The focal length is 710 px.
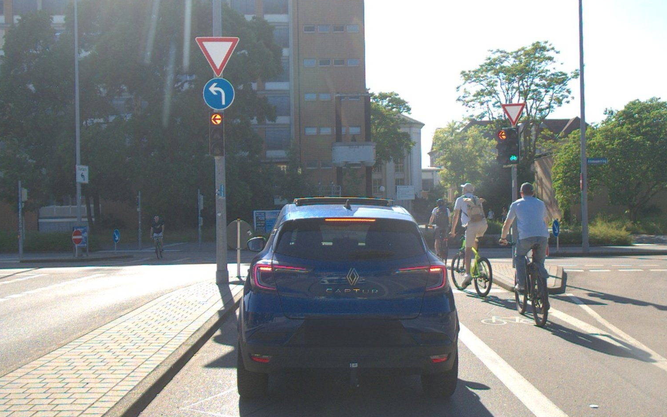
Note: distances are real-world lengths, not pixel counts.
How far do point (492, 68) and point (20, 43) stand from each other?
136 feet

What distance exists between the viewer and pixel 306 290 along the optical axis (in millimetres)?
5357

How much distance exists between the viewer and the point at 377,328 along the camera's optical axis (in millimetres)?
5338

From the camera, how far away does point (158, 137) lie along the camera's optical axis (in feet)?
166

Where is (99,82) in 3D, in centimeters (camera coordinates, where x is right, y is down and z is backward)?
(-1610, -830, -4946)

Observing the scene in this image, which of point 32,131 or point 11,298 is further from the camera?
point 32,131

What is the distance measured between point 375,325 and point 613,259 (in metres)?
17.5

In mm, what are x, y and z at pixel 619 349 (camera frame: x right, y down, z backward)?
(3202, 1501, -7925)

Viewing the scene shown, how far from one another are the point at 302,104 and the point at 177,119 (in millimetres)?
30334

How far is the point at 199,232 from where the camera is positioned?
51.4m

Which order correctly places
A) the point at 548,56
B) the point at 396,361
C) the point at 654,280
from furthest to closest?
1. the point at 548,56
2. the point at 654,280
3. the point at 396,361

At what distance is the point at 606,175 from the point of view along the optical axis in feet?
155

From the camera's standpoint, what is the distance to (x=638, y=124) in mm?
43553

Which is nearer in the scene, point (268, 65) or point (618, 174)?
point (618, 174)

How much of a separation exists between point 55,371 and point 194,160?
47176 millimetres

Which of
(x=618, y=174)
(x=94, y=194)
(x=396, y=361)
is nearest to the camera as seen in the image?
(x=396, y=361)

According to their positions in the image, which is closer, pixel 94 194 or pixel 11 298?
pixel 11 298

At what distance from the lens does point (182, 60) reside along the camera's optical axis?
172ft

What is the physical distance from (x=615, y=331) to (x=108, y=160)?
44.2m

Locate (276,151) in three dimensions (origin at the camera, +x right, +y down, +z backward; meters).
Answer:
(-6.41, -6.04, -79.78)

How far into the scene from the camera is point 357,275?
17.0 feet

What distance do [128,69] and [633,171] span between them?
33.5m

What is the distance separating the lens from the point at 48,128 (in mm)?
49100
